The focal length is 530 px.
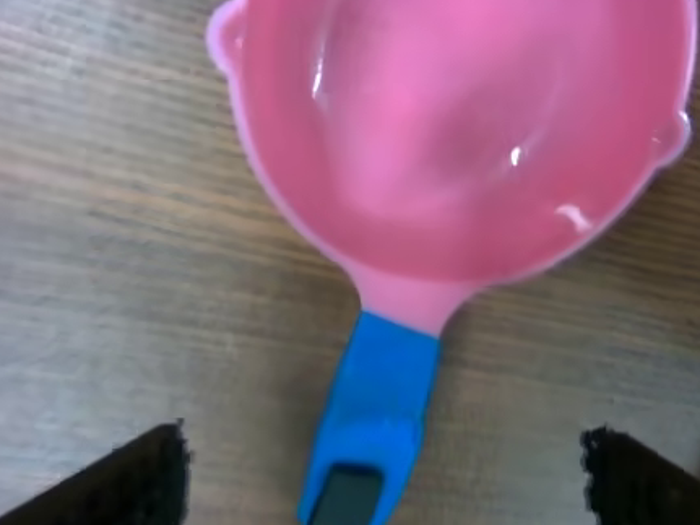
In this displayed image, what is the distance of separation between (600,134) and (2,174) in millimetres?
130

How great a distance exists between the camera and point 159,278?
13.1 cm

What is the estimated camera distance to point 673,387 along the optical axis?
0.141 metres

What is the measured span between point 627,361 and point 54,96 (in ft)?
0.511

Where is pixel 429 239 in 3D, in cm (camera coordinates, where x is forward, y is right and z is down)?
(10.8, 1.7, -0.5)

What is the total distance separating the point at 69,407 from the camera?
5.49 inches

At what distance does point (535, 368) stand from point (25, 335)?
0.129 metres

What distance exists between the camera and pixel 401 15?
10.8cm

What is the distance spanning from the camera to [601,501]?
0.091m

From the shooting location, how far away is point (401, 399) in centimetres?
11.8

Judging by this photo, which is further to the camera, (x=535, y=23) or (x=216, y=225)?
(x=216, y=225)

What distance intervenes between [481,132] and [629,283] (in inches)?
2.39

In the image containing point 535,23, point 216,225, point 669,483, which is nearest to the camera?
point 669,483

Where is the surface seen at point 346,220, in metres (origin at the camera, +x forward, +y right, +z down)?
(0.108, 0.000, -0.009)

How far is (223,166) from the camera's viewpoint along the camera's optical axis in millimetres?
125

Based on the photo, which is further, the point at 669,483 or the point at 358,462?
the point at 358,462

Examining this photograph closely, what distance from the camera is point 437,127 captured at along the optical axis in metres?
0.112

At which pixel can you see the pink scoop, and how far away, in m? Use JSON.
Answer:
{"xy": [455, 124], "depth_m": 0.111}

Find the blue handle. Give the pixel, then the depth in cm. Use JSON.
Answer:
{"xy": [367, 423], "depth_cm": 12.0}
